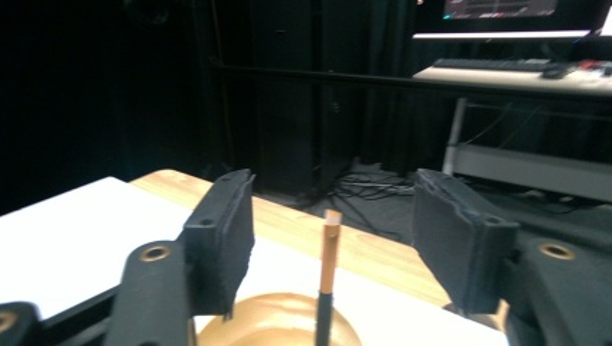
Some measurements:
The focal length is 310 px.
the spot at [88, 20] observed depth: 1082 mm
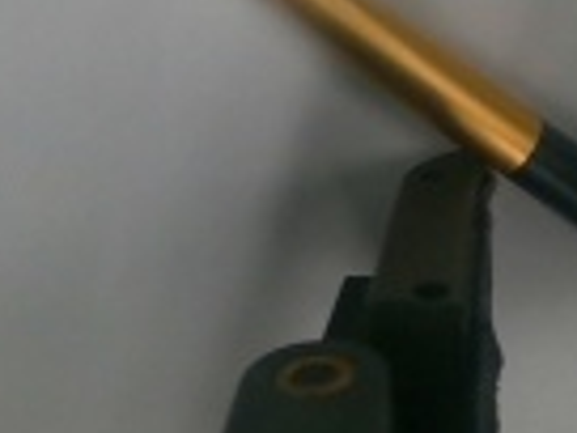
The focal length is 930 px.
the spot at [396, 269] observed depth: 73 mm
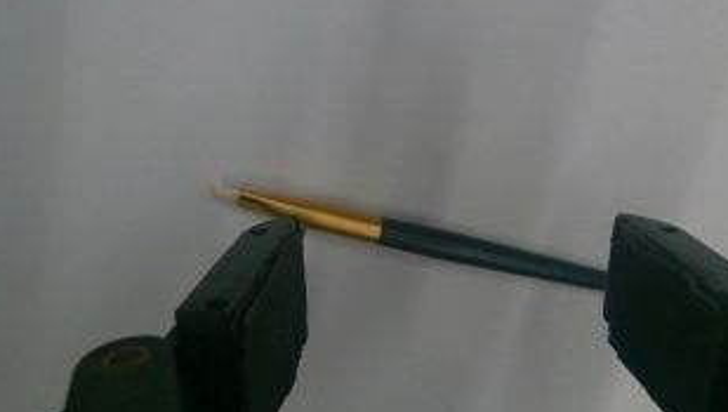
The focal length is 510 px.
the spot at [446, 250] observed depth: 143 mm
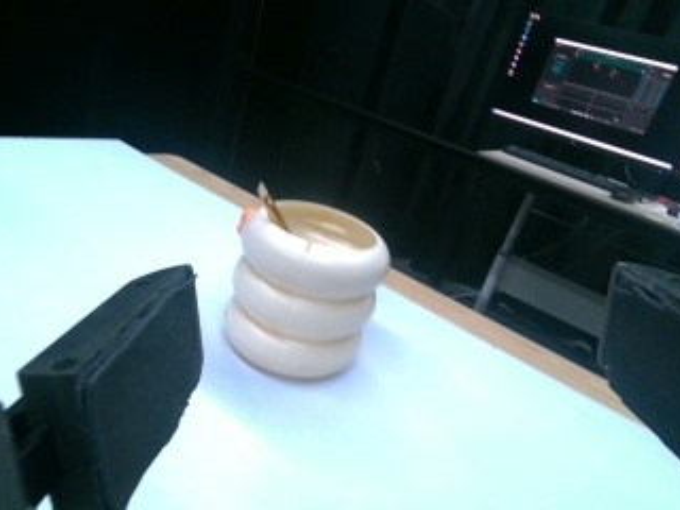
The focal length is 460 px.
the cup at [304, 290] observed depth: 287 mm
